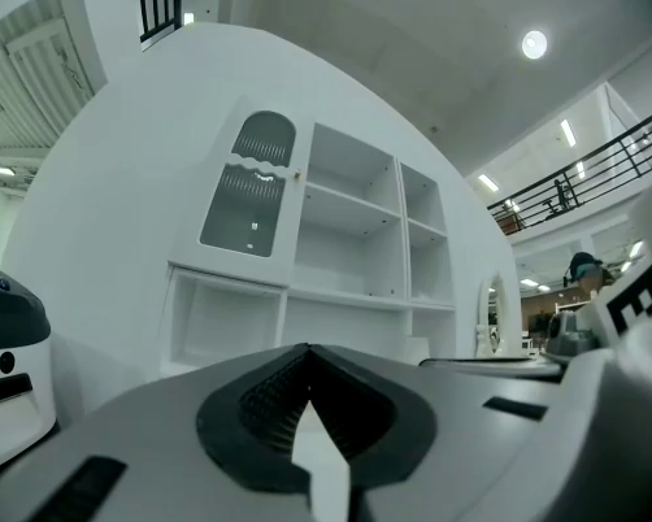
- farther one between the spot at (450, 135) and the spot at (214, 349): spot at (450, 135)
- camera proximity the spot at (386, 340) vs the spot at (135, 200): spot at (135, 200)
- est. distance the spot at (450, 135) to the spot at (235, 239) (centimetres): 583.4
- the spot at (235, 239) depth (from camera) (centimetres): 44.8
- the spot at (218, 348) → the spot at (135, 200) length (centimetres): 65.9
